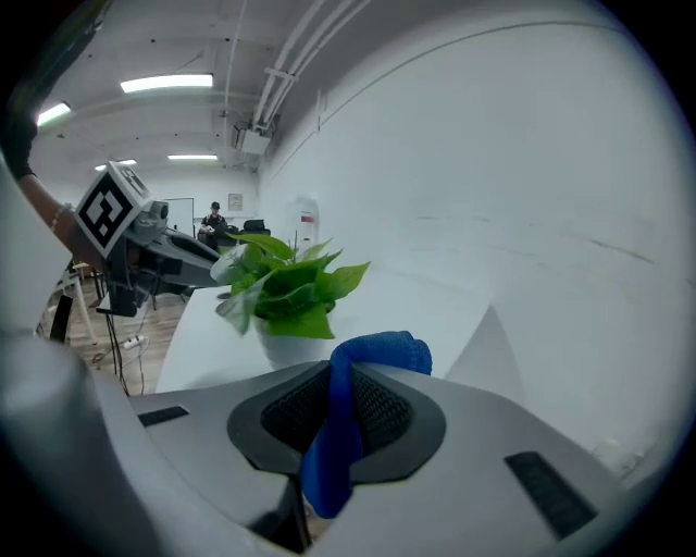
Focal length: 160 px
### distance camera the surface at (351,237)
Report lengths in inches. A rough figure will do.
about 50 in

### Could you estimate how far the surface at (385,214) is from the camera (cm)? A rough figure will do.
about 98 cm

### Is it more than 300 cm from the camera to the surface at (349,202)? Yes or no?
no

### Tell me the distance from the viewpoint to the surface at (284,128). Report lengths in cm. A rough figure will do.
about 247 cm

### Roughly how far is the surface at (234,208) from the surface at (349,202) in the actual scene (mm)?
about 5548 mm

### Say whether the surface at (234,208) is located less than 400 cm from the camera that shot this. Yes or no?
no

